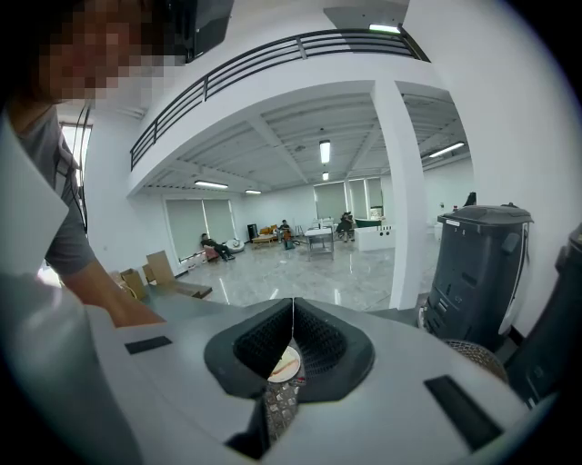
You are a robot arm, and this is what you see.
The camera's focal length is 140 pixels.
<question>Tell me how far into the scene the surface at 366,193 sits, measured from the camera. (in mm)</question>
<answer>About 5717 millimetres.</answer>
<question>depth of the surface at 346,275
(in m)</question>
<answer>About 2.705 metres.</answer>
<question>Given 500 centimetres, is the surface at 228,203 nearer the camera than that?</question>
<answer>No.</answer>
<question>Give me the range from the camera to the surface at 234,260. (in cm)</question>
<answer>About 467.1 centimetres.</answer>
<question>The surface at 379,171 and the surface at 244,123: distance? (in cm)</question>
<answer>About 572.0 centimetres.</answer>
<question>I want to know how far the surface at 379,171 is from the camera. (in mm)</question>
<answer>About 5080 millimetres.</answer>
